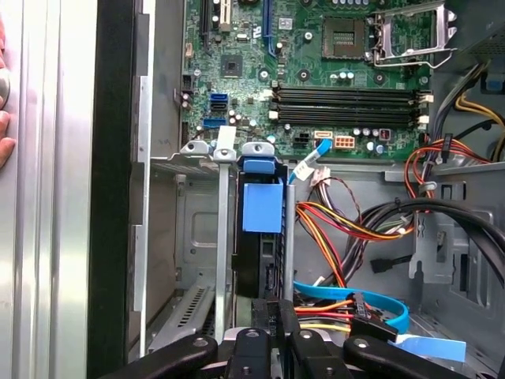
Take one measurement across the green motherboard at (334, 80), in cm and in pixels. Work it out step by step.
Actual size ≈ 24.0 cm
Edges: (182, 80), (428, 80)
Apparent size = 428 - 182 = 246 px
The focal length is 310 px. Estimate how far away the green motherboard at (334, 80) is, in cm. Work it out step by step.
Distance = focal length · actual size / apparent size = 310 · 24.0 / 246 = 30.2 cm
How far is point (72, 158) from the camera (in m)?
0.329
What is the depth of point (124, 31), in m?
0.152
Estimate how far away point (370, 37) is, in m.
0.304
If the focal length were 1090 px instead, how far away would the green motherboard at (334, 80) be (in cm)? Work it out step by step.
Distance = focal length · actual size / apparent size = 1090 · 24.0 / 246 = 106.3 cm
